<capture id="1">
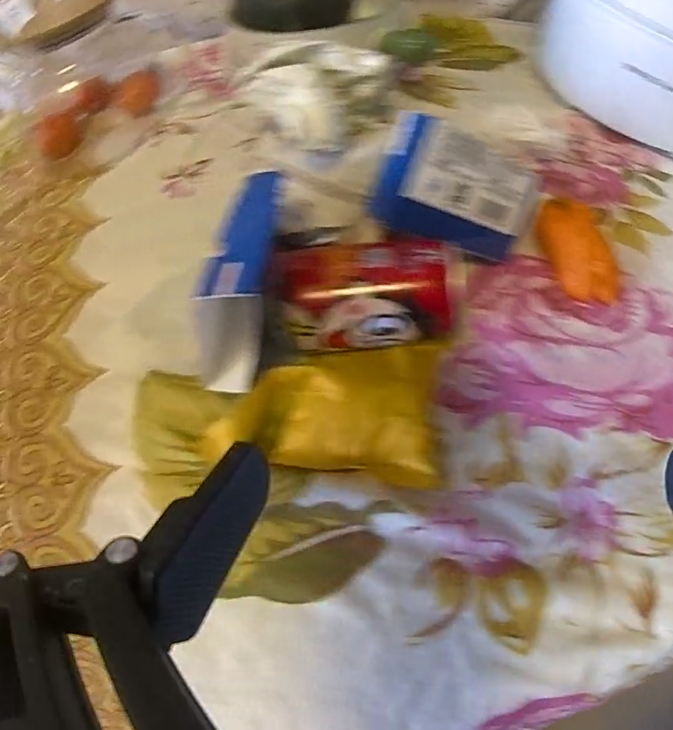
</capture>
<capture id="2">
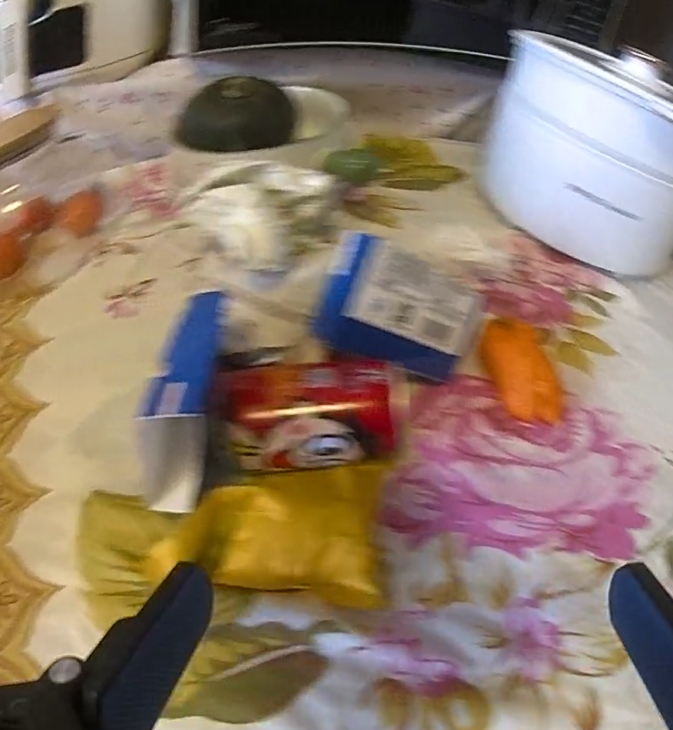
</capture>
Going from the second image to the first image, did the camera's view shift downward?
yes
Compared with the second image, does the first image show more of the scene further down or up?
down
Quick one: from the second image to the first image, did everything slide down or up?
up
